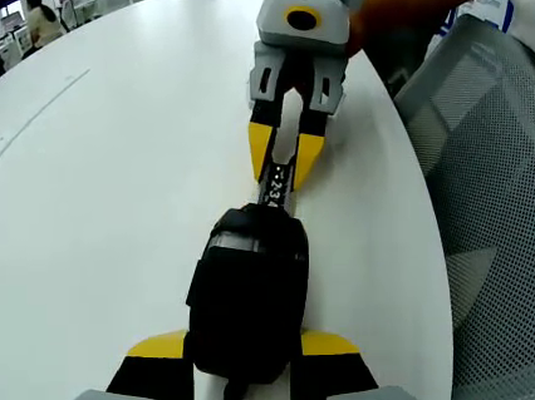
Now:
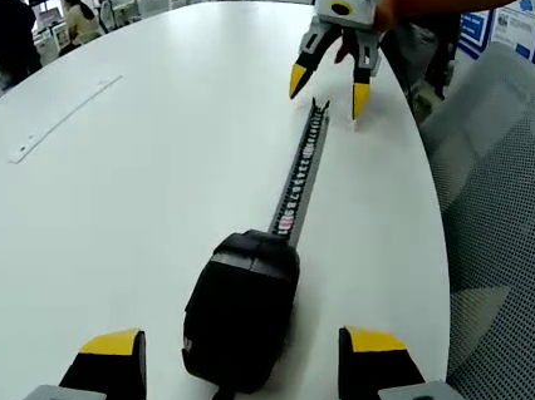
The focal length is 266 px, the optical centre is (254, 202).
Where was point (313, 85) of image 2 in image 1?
hidden
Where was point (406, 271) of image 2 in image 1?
[399, 237]
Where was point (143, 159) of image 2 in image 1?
[118, 149]
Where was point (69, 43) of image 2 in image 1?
[31, 46]
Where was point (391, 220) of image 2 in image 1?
[377, 188]
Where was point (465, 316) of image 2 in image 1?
[461, 277]
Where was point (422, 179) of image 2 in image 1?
[402, 149]
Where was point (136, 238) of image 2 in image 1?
[119, 230]
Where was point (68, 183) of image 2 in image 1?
[42, 183]
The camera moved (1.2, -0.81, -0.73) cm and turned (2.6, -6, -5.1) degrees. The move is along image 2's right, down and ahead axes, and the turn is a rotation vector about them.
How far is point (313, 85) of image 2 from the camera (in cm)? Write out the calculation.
Same point in image 1: hidden, so can't triangulate
Depth by eye ≈ 41.6 cm
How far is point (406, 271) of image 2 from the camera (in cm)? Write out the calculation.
Same point in image 1: (399, 237)
Lens distortion: too large to triangulate
Depth by eye ≈ 19.3 cm
